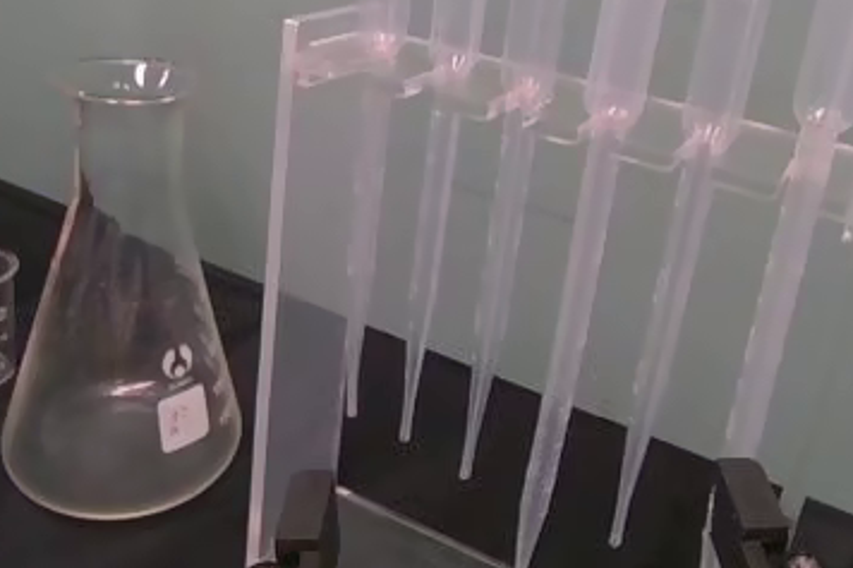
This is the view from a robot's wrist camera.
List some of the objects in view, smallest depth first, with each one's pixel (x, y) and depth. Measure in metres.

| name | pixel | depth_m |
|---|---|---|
| white plastic rod | [801, 204] | 0.214 |
| glass beaker | [125, 403] | 0.317 |

